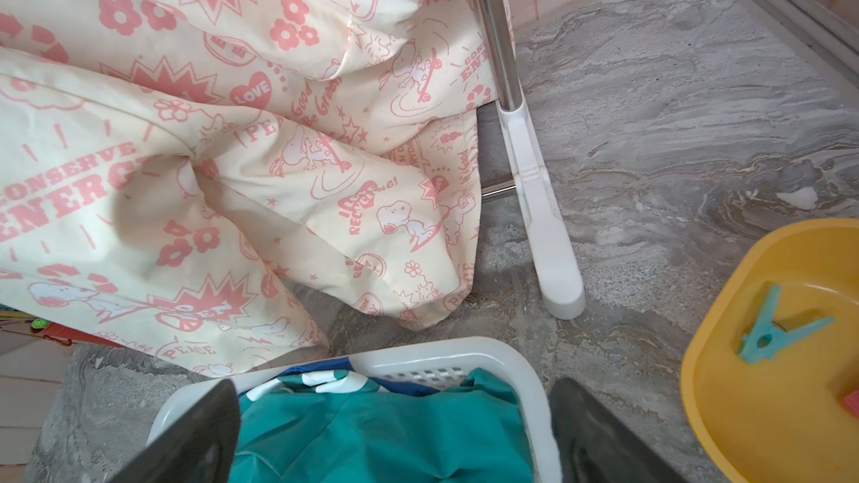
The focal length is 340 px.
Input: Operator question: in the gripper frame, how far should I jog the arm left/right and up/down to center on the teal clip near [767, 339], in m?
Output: 0.252 m right, 0.091 m down
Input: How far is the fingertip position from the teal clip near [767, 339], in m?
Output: about 0.289 m
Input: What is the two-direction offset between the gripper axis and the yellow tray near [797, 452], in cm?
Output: 24.2 cm right, 12.9 cm down
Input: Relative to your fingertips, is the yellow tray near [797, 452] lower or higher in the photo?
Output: lower
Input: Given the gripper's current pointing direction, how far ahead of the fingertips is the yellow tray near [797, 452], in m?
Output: about 0.061 m
